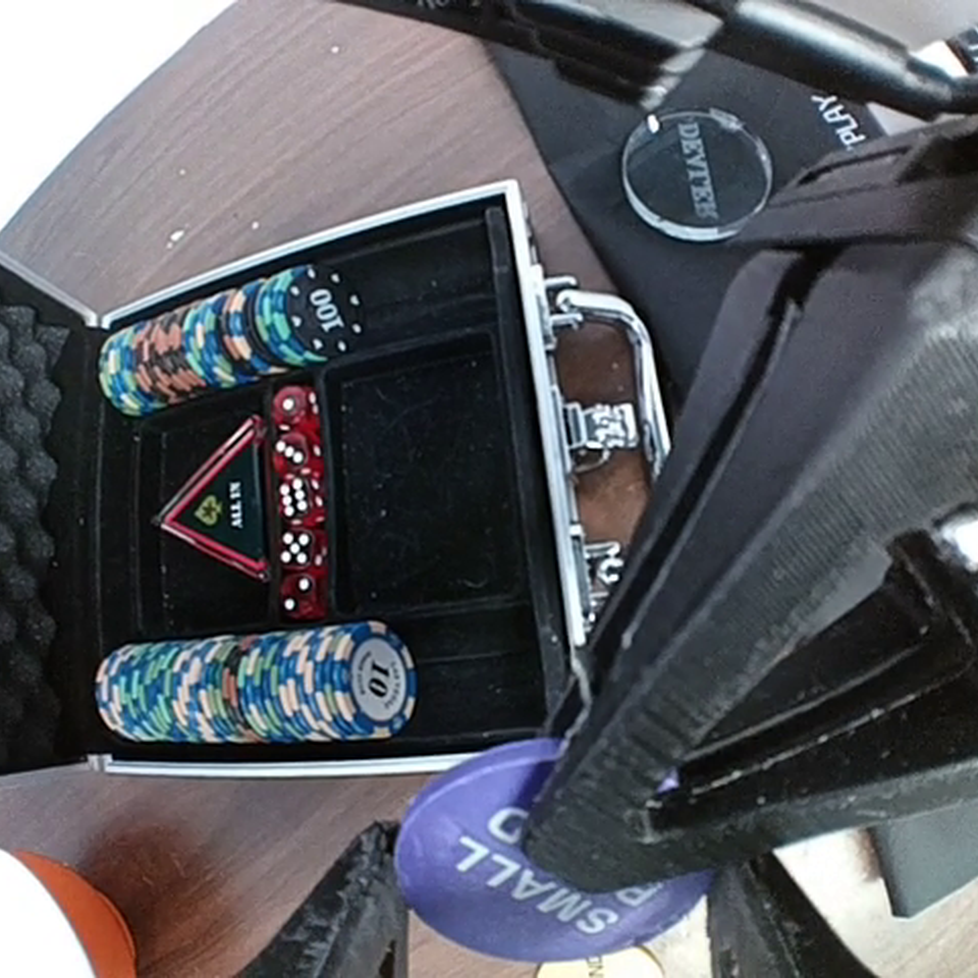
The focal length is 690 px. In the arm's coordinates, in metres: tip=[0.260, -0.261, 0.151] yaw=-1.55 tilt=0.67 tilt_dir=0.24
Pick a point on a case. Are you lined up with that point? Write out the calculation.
Case: at (27, 561)
Where the gripper would land if lowered vertically: (557, 858)
Error right in the picture ≈ -0.236 m
Error up in the picture ≈ 0.059 m
Picture right, in the arm's axes = (cos(yaw), sin(yaw)) = (cos(-1.55), sin(-1.55)) = (0.021, -1.000)
Picture up, in the arm's axes = (-sin(yaw), cos(yaw)) = (1.000, 0.021)
Move = error right × picture right + error up × picture up = -0.236 × (0.021, -1.000) + 0.059 × (1.000, 0.021) = (0.054, 0.237) m
Target = tip + move = (0.260, -0.261) + (0.054, 0.237) = (0.314, -0.024) m
Distance to move = √(0.054² + 0.237²) = 0.243 m
Lined up (within 0.02 m)? 0.243 ≥ 0.02, so no
